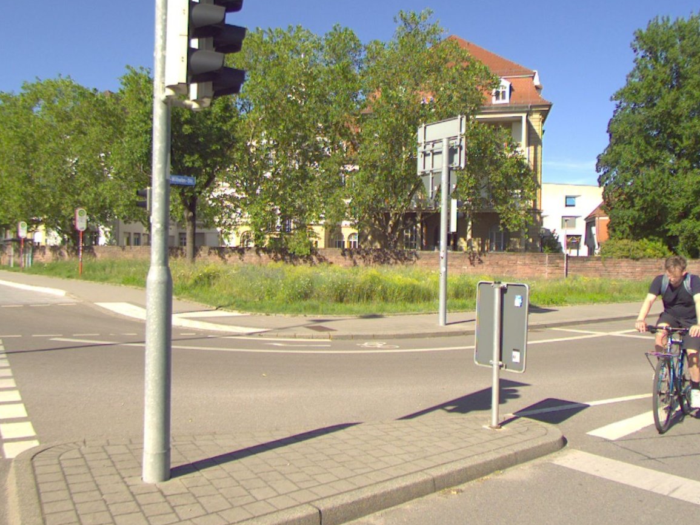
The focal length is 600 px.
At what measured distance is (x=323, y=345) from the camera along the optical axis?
11.5 m

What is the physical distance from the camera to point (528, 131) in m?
55.4

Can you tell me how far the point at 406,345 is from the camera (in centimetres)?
1198

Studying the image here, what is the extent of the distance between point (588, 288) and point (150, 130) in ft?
70.7

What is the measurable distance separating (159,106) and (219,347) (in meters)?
7.35

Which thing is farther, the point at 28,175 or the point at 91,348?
the point at 28,175

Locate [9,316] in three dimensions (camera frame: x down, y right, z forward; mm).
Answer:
(1180, -7813, 13277)

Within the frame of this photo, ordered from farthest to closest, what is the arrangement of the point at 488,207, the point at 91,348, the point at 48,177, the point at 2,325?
the point at 488,207 → the point at 48,177 → the point at 2,325 → the point at 91,348

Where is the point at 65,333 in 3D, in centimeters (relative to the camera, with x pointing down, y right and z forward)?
(127, -532, 1090)

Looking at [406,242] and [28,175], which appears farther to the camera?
[28,175]

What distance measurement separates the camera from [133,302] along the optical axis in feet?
55.7

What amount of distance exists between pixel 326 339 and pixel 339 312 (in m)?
3.79

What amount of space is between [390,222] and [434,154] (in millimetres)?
30443

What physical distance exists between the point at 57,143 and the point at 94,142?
3008 millimetres

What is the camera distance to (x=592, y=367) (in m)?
9.75

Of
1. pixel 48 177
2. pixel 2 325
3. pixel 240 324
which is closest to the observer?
pixel 2 325

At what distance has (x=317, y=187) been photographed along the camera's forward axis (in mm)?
41242

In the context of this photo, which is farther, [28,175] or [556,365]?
[28,175]

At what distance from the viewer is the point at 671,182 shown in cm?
5284

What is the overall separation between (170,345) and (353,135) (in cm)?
3961

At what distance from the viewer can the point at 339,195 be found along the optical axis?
41.3 meters

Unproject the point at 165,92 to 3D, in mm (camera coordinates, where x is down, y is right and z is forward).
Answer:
(-984, -1114, 3537)

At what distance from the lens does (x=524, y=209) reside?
52665mm
